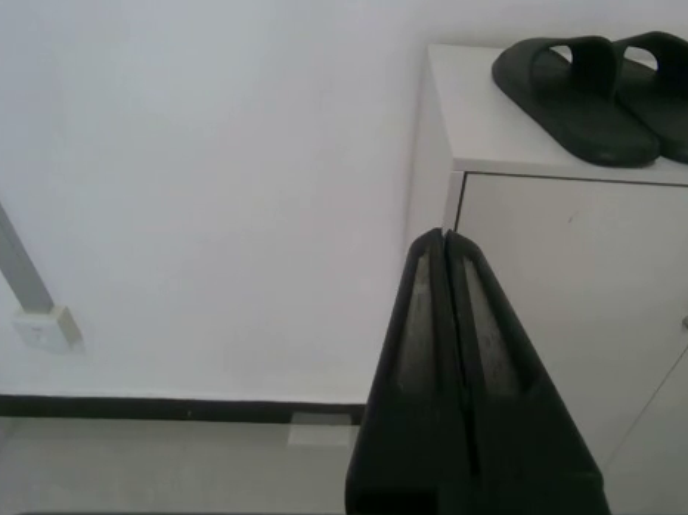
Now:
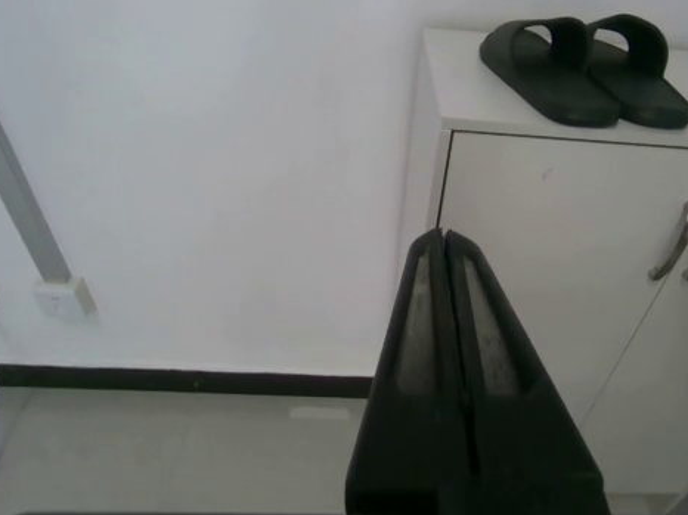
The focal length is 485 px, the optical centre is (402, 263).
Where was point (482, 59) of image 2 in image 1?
[495, 82]
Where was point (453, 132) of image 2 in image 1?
[467, 173]
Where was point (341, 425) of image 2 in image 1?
[342, 452]
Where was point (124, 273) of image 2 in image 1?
[110, 301]
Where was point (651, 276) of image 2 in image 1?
[687, 324]
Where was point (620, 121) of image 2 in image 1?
[659, 159]
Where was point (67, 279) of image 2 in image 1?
[49, 309]
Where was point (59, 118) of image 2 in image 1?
[33, 141]
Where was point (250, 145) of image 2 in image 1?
[240, 168]
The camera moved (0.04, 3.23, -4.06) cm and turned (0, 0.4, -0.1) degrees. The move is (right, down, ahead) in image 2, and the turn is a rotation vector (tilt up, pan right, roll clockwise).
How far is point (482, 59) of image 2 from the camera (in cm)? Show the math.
Same point in image 1: (495, 82)
Lens distortion: small
With the camera's turn undone = (495, 82) rotated by (0, -0.4, 0.1) degrees = (492, 82)
Parallax in y = 82 - 59 = 23 px
Pixels from centre = 82 - 263 = -181 px
Depth = (focal length × move down - pixels from centre × move ahead) / parallax = (485 × 3.23 - (-181) × (-4.06)) / 23 = (1566.55 - 734.86) / 23 = 831.69 / 23 = 36.2 cm
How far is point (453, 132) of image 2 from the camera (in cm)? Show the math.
Same point in image 1: (467, 173)
Lens distortion: small
With the camera's turn undone = (467, 173) rotated by (0, -0.4, 0.1) degrees = (464, 173)
Parallax in y = 173 - 132 = 41 px
Pixels from centre = 173 - 263 = -90 px
Depth = (focal length × move down - pixels from centre × move ahead) / parallax = (485 × 3.23 - (-90) × (-4.06)) / 41 = (1566.55 - 365.4) / 41 = 1201.15 / 41 = 29.3 cm
